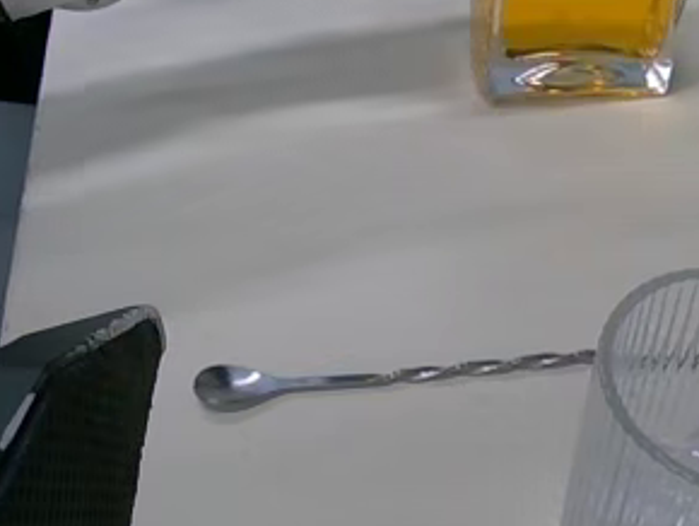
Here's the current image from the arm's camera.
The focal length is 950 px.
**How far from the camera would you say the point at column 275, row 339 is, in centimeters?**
Around 34.3 cm.

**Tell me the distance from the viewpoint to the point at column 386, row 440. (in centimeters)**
Around 31.2 cm.

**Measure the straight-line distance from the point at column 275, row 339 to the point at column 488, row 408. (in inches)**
Around 3.2 in.

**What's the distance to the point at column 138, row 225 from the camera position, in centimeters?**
Around 38.7 cm.

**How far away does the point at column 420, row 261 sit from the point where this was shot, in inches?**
Around 14.5 in.

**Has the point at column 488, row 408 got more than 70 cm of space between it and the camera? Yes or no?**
No.

